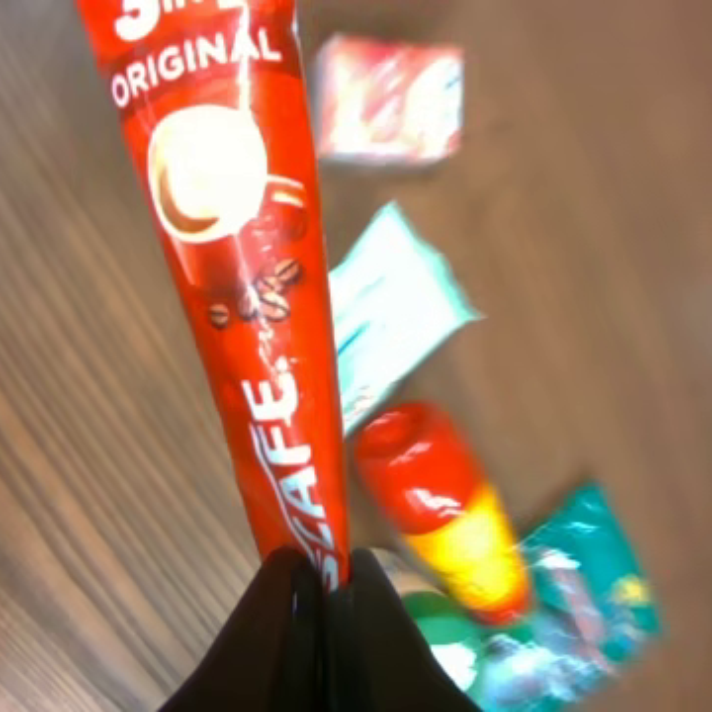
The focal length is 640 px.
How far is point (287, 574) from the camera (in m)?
0.083
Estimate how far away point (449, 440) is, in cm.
34.0
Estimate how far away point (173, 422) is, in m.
0.332
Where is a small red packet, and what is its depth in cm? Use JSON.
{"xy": [386, 97], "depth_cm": 32.5}
